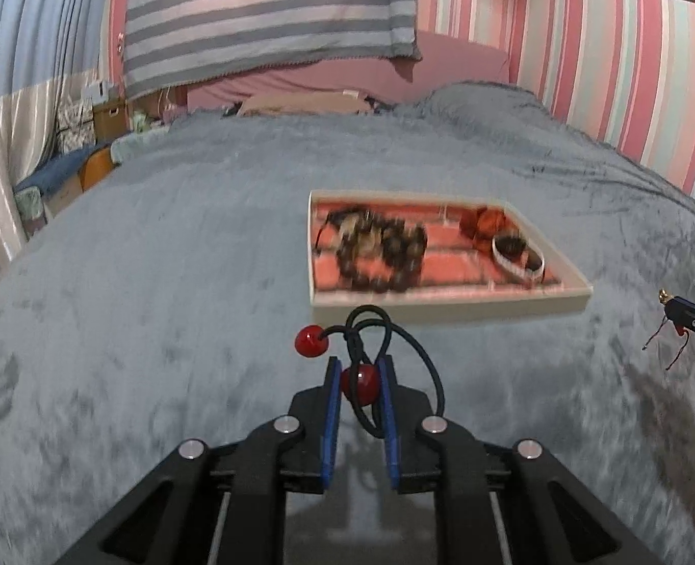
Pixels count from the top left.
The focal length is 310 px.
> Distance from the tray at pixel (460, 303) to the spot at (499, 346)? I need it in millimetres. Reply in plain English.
Somewhere around 58mm.
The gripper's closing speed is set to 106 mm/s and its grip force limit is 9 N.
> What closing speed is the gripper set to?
The gripper's closing speed is set to 106 mm/s.
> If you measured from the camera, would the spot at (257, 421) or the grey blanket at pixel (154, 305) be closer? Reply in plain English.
The spot at (257, 421), by the look of it.
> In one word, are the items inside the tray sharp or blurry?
Blurry
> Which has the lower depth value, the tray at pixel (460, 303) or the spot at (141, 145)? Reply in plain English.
The tray at pixel (460, 303) is closest.
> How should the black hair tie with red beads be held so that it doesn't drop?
Grip it gently but firmly.
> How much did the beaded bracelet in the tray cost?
Can't tell from a photo.
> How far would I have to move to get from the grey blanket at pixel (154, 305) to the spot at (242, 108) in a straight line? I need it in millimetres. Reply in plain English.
Estimated: 1440mm.
